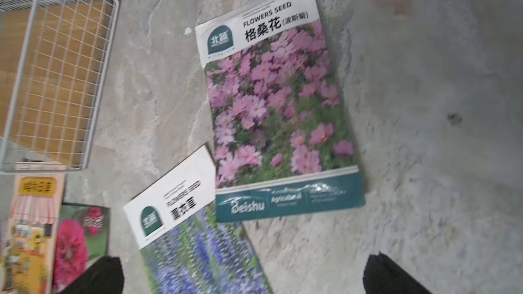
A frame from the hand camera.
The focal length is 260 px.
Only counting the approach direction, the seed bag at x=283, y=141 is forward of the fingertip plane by 10.9 cm.
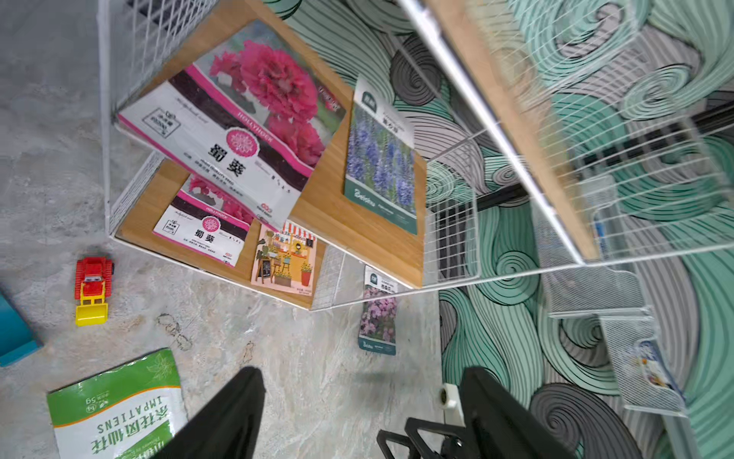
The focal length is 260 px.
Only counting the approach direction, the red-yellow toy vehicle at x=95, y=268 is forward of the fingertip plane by 18.1 cm.
